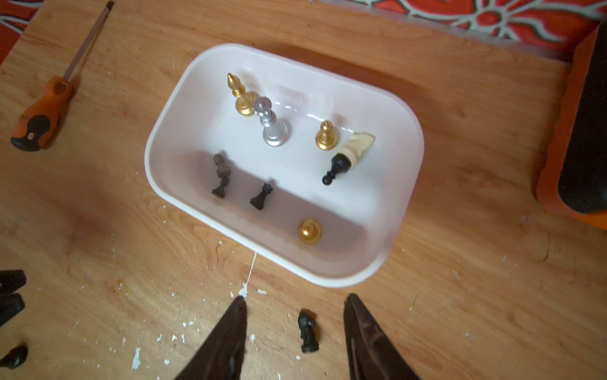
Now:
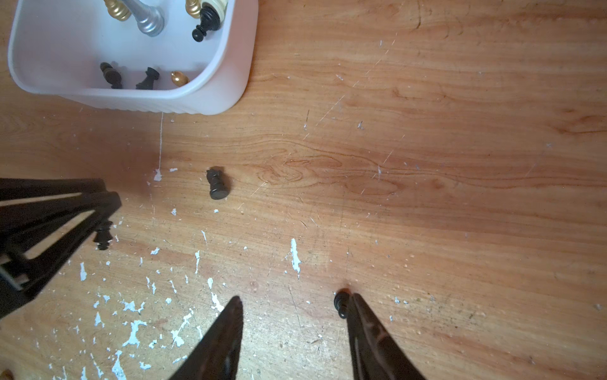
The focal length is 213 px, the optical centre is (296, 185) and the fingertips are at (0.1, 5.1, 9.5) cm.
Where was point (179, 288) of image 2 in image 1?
out of view
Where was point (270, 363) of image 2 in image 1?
out of view
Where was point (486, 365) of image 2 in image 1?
out of view
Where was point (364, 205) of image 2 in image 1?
out of view
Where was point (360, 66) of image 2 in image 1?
[479, 273]
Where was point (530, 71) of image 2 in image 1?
out of view
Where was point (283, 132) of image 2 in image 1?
[387, 306]
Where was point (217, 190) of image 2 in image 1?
[309, 345]
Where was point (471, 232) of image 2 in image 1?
out of view
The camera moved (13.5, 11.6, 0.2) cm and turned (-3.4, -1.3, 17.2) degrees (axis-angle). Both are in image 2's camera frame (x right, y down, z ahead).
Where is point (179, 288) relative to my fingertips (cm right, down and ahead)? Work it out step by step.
In image 1: out of view, so can't triangulate
Estimated depth: about 22.0 cm
Right of the camera: about -12.1 cm
Down from the camera: about 9.9 cm
From the fingertips = (right, down, depth) - fingertips = (-12.1, 9.9, 22.0) - (0.1, 5.1, 9.5) = (-12.2, 4.8, 12.5) cm
Between the fingers? no
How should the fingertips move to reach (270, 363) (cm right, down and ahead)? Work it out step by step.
In image 1: out of view, so can't triangulate
Estimated depth: about 19.4 cm
Right of the camera: about -2.4 cm
Down from the camera: about 15.1 cm
From the fingertips = (right, down, depth) - fingertips = (-2.4, 15.1, 19.4) - (0.1, 5.1, 9.5) = (-2.5, 10.0, 9.9) cm
Between the fingers? no
